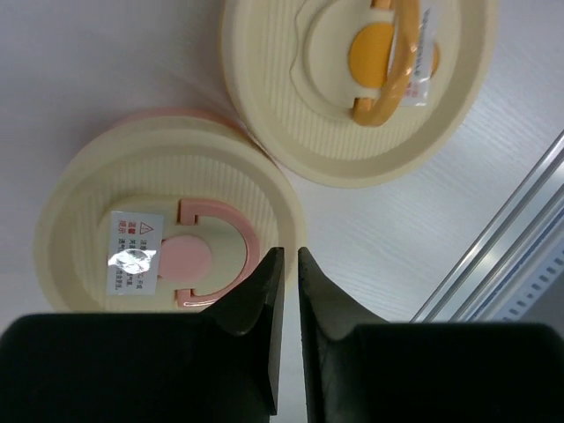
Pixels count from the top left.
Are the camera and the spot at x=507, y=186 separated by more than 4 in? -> Yes.
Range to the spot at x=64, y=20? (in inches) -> 6.0 in.
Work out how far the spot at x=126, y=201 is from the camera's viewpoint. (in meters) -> 0.136 m.
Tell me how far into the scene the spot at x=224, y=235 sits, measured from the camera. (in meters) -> 0.153 m.
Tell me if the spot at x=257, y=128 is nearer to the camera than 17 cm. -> Yes.
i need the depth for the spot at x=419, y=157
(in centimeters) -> 16.2 cm.
